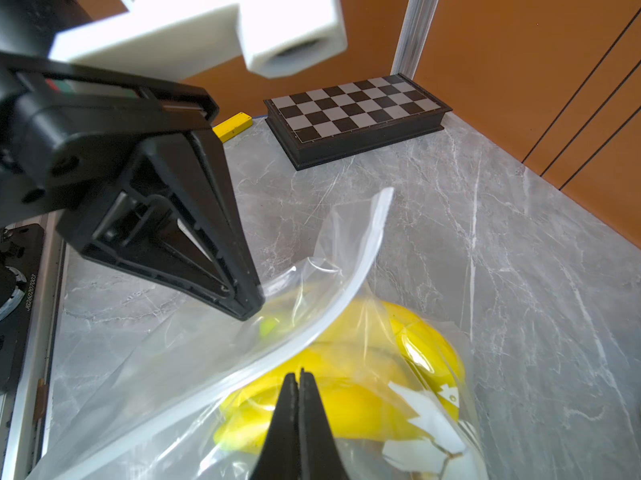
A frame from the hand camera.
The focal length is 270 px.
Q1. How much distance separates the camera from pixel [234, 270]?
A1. 0.113 metres

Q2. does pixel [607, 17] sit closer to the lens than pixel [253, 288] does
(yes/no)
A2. no

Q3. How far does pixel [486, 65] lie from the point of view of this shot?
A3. 0.524 metres

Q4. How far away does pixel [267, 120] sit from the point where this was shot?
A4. 0.509 metres

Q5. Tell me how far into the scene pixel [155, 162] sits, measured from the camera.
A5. 0.090 metres

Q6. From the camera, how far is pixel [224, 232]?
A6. 0.110 metres

